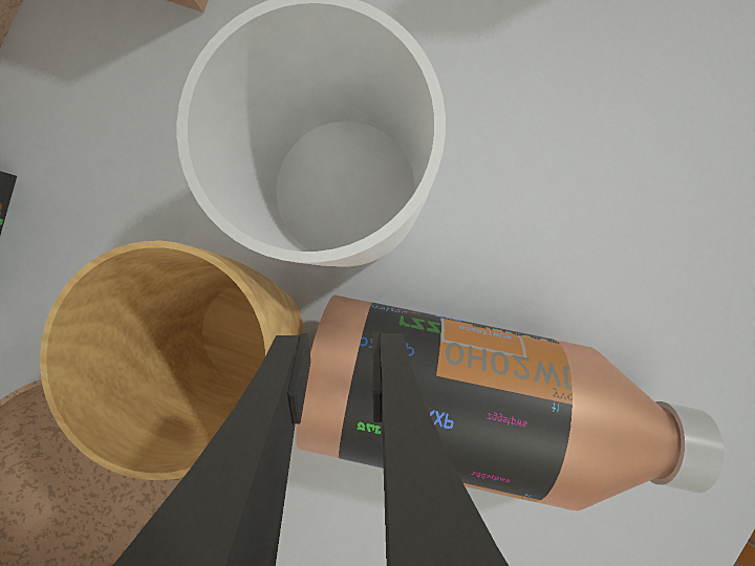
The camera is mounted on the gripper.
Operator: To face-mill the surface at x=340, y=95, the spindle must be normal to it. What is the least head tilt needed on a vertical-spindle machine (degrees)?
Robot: 88°
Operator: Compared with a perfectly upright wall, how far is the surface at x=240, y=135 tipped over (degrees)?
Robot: 2°
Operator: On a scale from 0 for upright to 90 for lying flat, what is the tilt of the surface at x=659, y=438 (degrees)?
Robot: 56°
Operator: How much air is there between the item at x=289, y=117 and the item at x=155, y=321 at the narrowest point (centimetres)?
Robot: 0.7 cm
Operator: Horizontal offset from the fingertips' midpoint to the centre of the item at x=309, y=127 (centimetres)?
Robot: 5.8 cm
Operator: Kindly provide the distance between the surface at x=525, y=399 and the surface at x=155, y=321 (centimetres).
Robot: 13.6 cm
